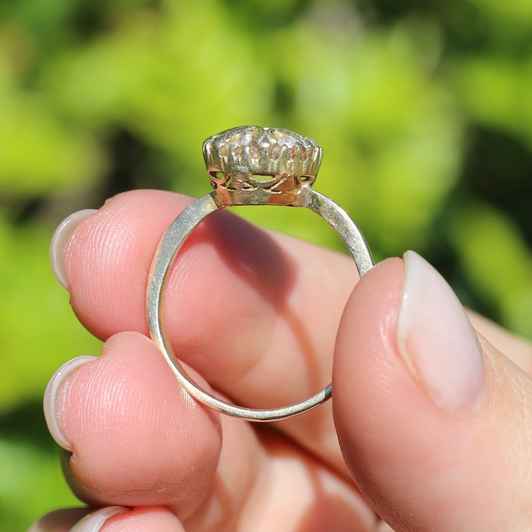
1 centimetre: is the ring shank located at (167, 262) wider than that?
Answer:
Yes.
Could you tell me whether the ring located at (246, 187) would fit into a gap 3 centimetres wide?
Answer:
Yes.
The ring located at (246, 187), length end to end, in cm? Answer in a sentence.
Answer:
It's about 2.5 centimetres long.
